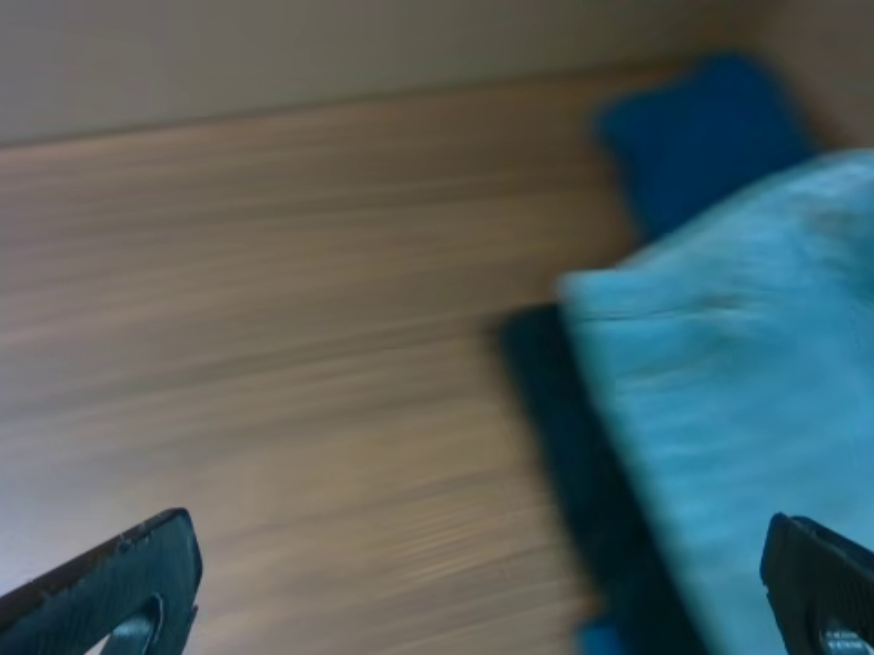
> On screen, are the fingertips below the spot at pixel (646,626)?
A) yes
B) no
B
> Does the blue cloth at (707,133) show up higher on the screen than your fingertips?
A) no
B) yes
B
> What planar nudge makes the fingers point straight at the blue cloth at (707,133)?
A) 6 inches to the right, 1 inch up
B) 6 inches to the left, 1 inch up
A
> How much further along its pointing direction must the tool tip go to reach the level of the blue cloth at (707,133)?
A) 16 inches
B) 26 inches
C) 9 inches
A
